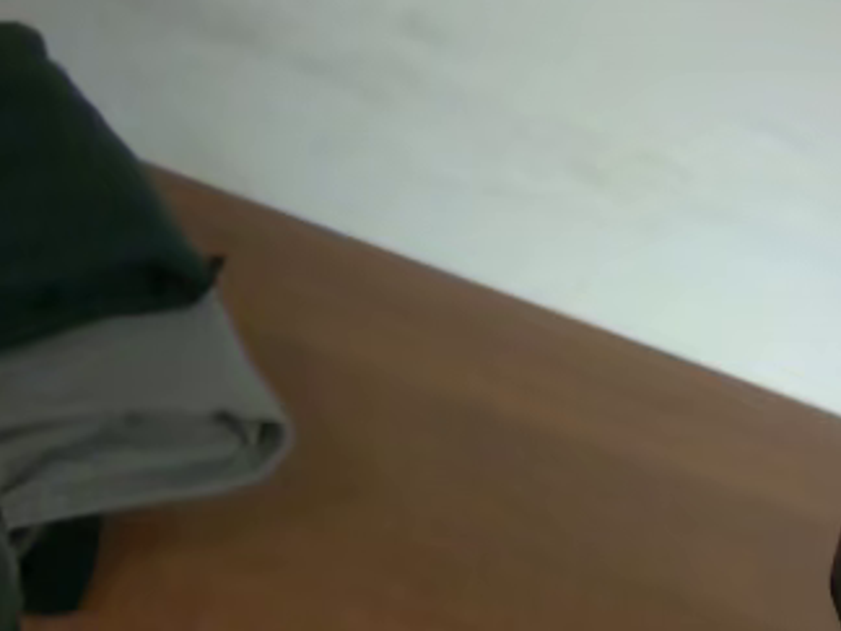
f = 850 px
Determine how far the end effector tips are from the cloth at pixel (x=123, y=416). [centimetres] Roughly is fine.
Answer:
25
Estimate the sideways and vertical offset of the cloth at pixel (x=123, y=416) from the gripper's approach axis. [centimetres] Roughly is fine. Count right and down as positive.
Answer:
(-12, 12)
